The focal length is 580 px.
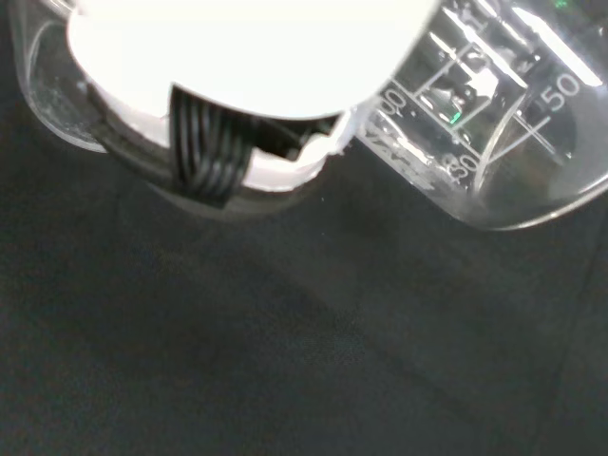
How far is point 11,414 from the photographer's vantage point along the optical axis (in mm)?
200

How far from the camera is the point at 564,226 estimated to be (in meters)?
0.33

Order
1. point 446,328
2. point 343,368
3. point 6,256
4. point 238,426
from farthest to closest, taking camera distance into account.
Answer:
point 446,328, point 343,368, point 238,426, point 6,256

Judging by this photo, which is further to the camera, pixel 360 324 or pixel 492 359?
pixel 492 359

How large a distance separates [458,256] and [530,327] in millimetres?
56

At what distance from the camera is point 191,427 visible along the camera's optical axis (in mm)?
224

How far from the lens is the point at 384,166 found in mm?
284

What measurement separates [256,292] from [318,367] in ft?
0.14

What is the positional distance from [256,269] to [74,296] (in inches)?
2.83

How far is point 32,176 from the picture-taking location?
0.22m

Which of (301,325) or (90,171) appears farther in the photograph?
(301,325)

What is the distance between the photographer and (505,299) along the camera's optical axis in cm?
30.0

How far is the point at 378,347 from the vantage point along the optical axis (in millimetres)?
265

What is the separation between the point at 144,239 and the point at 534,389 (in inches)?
8.15

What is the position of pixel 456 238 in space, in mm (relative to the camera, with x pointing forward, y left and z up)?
(294, -76, -5)

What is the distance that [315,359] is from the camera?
25.1 cm

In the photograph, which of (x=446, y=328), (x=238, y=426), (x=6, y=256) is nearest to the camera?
(x=6, y=256)

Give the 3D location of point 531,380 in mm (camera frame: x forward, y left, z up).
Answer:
(298, -114, -77)

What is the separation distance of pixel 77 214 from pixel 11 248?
0.99 inches

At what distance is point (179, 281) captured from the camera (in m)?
0.23

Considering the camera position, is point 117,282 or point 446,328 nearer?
point 117,282

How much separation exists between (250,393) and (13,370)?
0.09 m

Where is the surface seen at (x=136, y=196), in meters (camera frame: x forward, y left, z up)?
(0.231, 0.068, 0.013)
